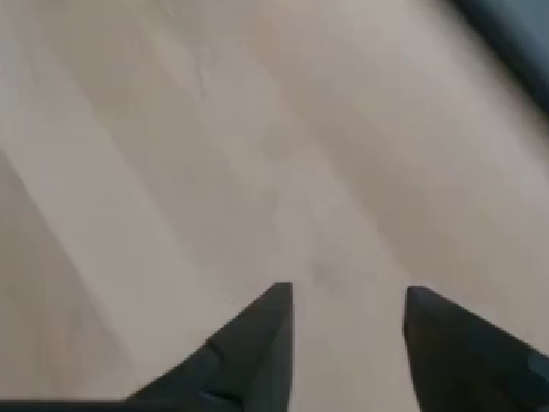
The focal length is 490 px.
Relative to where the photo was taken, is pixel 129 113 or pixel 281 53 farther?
pixel 281 53

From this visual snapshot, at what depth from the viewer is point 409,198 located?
0.921 ft

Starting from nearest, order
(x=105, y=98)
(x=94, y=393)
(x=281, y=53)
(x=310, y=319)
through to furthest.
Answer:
(x=94, y=393) < (x=310, y=319) < (x=105, y=98) < (x=281, y=53)

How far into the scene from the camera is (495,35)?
0.339 metres

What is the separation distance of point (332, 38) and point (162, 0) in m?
0.108

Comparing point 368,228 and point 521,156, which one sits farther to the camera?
point 521,156

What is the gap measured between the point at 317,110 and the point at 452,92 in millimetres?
101

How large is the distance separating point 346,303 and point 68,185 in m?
0.150

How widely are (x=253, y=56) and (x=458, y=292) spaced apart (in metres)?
0.184

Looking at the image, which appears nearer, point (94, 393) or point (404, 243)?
point (94, 393)

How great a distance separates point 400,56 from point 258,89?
0.347 feet

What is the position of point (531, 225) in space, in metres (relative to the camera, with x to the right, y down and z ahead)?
(0.162, 0.012, 0.293)

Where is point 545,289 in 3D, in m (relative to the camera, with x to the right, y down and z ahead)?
(0.163, 0.050, 0.277)

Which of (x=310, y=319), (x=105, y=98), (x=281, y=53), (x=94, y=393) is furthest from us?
(x=281, y=53)

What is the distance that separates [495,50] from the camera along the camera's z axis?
34.1cm

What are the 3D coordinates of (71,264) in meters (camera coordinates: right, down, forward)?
(-0.093, 0.027, 0.227)

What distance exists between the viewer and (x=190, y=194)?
0.253 meters

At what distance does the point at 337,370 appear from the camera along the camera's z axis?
234 mm

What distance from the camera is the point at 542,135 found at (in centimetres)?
32.4

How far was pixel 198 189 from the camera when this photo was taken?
255 millimetres

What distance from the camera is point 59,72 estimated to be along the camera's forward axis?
0.263 meters

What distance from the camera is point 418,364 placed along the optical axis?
0.303 ft

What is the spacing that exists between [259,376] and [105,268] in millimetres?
183
